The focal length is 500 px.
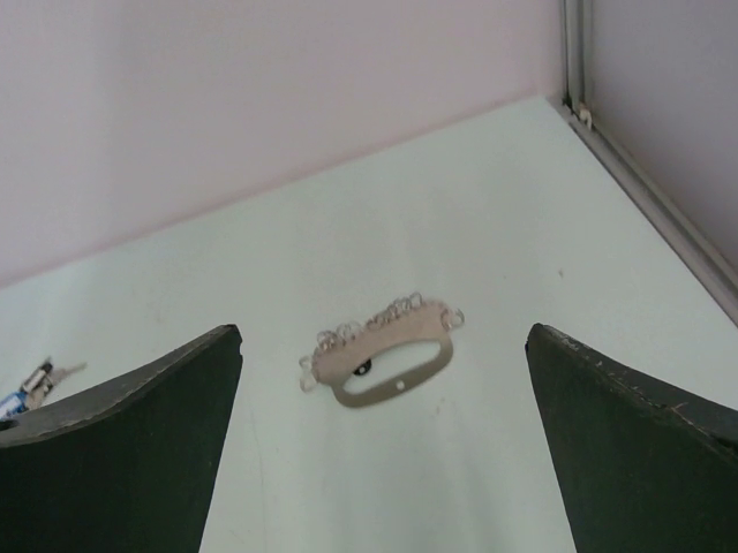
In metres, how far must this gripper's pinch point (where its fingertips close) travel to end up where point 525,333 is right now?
0.34

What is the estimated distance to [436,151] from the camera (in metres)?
0.69

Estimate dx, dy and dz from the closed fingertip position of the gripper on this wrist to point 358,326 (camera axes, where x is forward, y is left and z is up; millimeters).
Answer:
(379, 16, -36)

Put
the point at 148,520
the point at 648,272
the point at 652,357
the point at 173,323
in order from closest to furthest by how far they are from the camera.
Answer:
the point at 148,520
the point at 652,357
the point at 648,272
the point at 173,323

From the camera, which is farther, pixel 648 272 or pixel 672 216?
pixel 672 216

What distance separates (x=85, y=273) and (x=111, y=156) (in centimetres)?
19.4

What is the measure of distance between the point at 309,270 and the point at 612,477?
1.748 ft

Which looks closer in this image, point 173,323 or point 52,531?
point 52,531

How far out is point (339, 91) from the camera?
2.189 ft

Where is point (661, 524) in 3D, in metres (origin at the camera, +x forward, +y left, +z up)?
(0.077, -0.047, -0.040)

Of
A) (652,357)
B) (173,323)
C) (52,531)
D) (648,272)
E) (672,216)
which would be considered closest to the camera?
(52,531)

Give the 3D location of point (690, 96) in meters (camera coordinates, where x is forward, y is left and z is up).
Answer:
(0.454, -0.303, 0.170)

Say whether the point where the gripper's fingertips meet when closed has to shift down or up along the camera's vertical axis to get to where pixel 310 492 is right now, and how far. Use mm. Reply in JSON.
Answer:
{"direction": "down", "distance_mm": 169}

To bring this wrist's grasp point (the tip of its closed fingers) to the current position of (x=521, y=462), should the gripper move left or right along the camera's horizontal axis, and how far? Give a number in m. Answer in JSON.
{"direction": "right", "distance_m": 0.116}

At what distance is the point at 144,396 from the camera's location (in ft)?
0.30

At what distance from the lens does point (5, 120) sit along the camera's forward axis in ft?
2.09

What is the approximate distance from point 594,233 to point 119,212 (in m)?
0.66

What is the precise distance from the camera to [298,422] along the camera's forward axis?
47.7 centimetres

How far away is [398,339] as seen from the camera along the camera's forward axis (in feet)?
1.64

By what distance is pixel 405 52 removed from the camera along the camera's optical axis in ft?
2.11

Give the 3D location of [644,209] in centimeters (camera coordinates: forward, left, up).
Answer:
(51.5, -29.2, 7.2)

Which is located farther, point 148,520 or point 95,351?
point 95,351

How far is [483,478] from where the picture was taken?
388 mm

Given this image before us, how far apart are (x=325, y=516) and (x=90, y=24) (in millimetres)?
587

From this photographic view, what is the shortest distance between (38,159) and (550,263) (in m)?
0.67

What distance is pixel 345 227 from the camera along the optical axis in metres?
0.64

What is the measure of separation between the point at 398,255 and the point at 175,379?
1.588 ft
